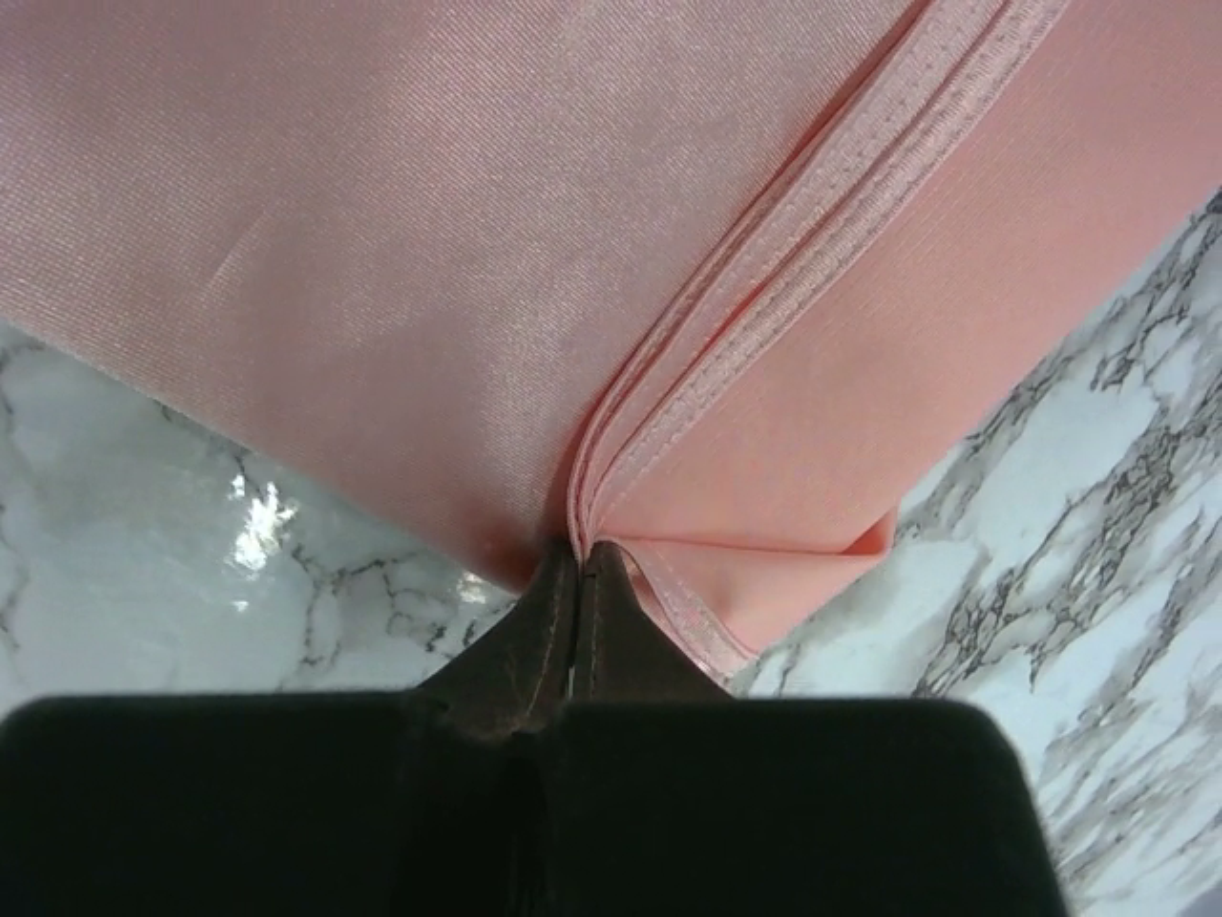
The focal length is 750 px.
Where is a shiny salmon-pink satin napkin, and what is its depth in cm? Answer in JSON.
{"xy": [659, 277], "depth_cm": 12.7}
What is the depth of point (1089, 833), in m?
0.311
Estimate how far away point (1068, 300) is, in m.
0.157
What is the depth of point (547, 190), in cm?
11.6
